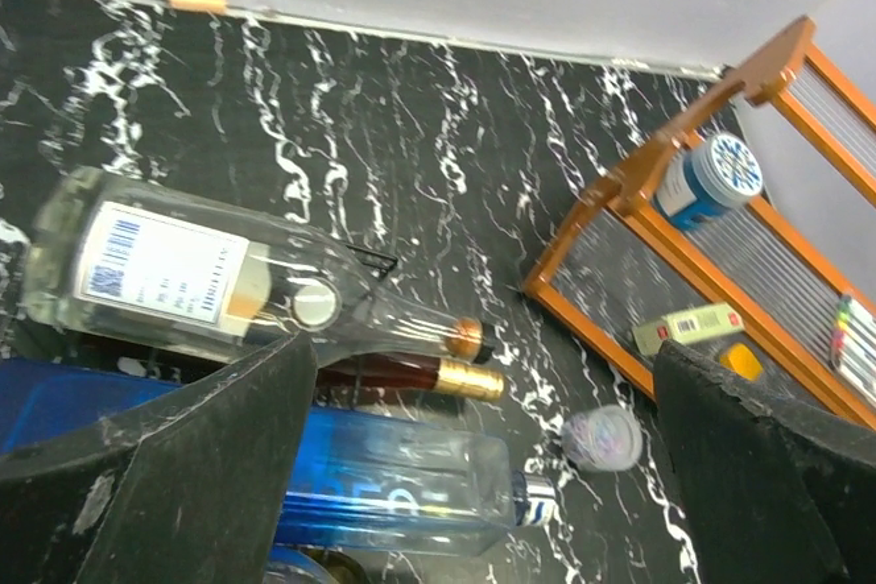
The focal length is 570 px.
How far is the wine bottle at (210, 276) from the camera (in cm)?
30.7
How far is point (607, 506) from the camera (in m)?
0.565
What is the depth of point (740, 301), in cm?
51.6
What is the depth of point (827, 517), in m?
0.072
